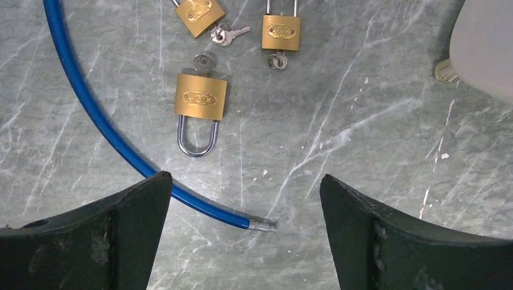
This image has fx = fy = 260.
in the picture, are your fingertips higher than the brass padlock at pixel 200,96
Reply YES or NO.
NO
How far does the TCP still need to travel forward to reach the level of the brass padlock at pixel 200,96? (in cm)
Roughly 11.5 centimeters
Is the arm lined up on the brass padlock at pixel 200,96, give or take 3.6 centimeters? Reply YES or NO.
NO
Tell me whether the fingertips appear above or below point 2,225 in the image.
Above
